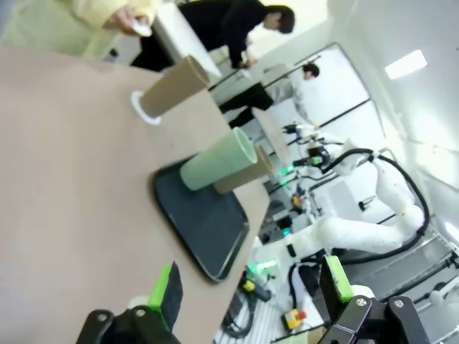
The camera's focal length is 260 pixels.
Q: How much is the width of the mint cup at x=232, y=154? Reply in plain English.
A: Just about 6.9 cm.
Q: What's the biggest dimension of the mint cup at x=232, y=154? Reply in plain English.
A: Best guess, 17.5 cm.
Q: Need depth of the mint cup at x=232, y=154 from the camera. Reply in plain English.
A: The camera is 52.8 cm from the mint cup at x=232, y=154.
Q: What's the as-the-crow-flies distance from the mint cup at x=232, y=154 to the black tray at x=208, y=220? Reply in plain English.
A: Best guess: 17.0 cm.
